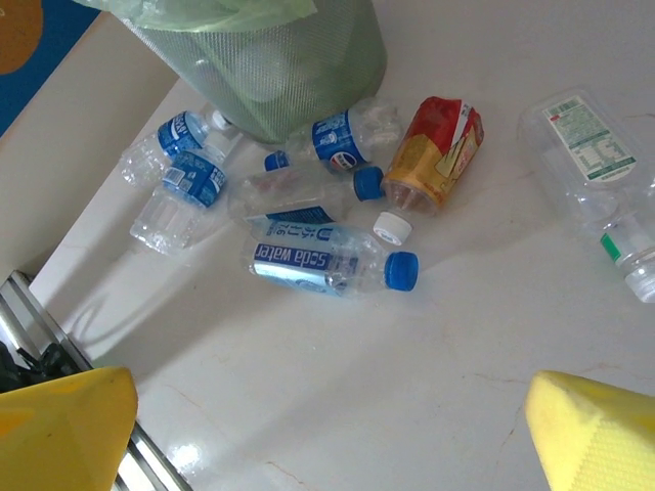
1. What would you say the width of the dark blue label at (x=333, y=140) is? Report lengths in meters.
0.039 meters
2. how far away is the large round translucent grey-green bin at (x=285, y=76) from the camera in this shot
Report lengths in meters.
0.381 meters
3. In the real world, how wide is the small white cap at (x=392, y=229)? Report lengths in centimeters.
3.0 centimeters
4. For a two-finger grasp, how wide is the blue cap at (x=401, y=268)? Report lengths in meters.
0.028 meters
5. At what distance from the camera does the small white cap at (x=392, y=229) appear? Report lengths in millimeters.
342 millimeters
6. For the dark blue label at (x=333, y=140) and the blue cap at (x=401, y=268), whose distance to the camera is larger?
The dark blue label
